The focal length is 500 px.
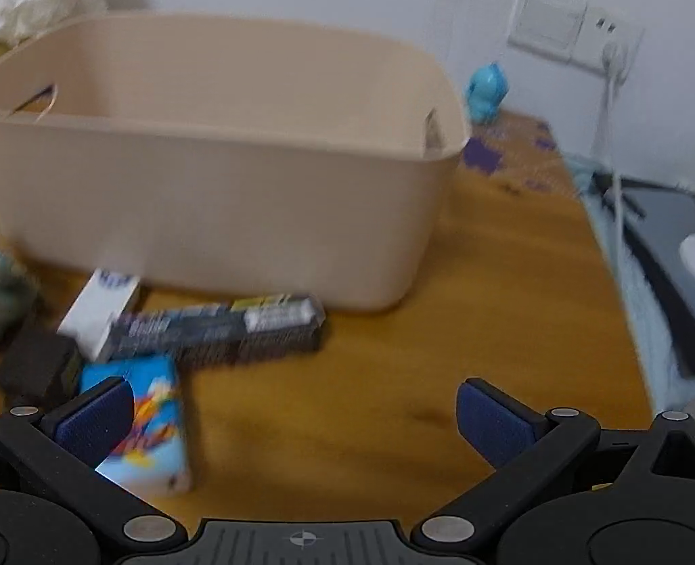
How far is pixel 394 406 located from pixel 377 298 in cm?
6.4

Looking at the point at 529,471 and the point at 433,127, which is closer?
the point at 529,471

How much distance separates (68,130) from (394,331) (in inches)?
8.48

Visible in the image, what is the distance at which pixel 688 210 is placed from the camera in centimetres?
57.6

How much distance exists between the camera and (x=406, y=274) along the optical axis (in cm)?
28.9

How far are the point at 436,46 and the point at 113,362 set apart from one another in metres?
0.536

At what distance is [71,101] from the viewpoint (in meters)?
0.355

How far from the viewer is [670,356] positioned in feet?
1.438

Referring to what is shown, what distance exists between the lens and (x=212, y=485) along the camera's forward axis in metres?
0.217

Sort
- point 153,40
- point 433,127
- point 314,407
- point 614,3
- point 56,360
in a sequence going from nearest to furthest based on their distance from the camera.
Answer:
1. point 56,360
2. point 314,407
3. point 433,127
4. point 153,40
5. point 614,3

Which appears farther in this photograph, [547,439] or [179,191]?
[179,191]

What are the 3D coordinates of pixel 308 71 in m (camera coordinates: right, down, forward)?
(-0.030, -0.170, 0.383)

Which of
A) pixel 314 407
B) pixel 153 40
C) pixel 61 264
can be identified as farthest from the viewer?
pixel 153 40

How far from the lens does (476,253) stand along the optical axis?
0.378 metres

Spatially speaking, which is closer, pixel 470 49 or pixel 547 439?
pixel 547 439

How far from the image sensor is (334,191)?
0.758 ft

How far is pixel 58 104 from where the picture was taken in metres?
0.339

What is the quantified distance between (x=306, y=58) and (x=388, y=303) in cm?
21.2

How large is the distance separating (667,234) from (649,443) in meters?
0.568

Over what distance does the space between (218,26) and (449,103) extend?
20.0 cm

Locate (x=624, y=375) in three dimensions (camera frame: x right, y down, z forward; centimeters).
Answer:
(19.2, 6.5, 30.9)

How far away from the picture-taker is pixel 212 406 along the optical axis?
0.816 ft

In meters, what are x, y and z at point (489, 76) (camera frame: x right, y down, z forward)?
(0.165, -0.232, 0.526)
